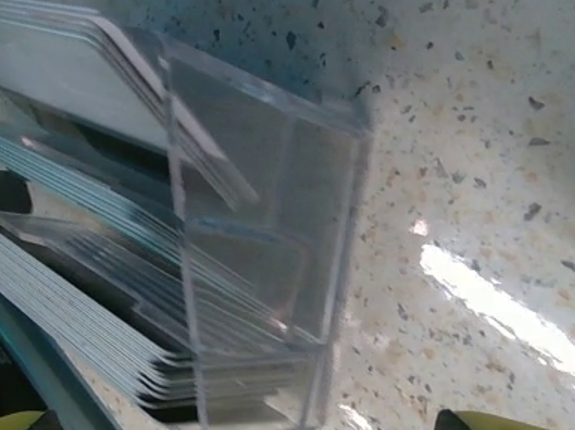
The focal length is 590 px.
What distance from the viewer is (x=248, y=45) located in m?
0.16

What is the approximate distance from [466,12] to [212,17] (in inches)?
3.00

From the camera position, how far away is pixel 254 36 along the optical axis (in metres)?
0.16

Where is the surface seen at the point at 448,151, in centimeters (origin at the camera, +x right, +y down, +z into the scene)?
(3.6, -1.4, 13.4)

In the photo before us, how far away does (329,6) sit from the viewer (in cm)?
14.5

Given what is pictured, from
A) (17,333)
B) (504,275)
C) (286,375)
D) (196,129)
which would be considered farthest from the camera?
(17,333)

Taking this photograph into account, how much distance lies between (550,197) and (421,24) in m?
0.05

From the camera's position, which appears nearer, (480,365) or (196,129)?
(196,129)

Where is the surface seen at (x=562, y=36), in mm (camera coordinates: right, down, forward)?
(52, -34, 115)

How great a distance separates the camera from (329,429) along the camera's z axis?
17.6 centimetres

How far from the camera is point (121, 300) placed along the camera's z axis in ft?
0.47

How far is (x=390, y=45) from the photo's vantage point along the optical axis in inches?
5.40

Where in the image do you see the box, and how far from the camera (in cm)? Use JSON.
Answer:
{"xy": [251, 247], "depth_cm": 13.1}

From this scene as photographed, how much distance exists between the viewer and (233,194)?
0.12 meters

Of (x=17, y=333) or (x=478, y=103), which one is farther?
(x=17, y=333)

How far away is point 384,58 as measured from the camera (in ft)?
0.46

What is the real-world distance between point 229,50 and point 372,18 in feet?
0.16

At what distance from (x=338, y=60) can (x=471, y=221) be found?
0.05 metres
